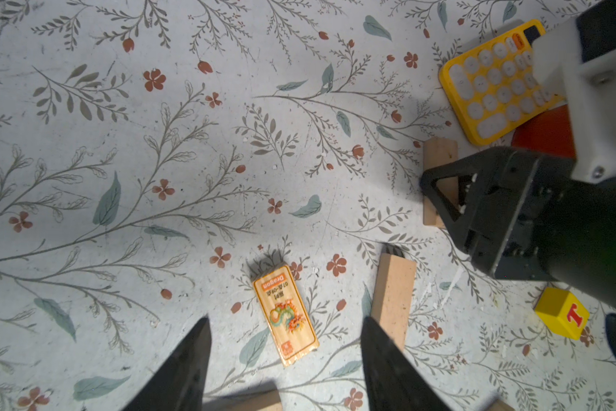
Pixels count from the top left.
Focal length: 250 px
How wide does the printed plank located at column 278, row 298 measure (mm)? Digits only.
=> 29
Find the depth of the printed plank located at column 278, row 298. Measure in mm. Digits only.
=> 176
